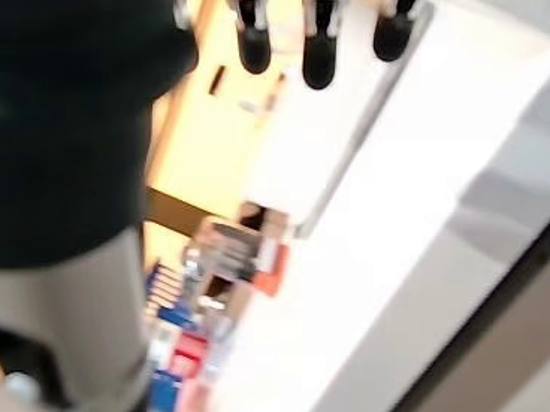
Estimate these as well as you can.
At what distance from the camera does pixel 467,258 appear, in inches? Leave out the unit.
11.1
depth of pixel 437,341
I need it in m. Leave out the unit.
0.313
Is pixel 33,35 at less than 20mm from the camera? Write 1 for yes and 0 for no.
0
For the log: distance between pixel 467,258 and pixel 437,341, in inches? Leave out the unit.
2.5
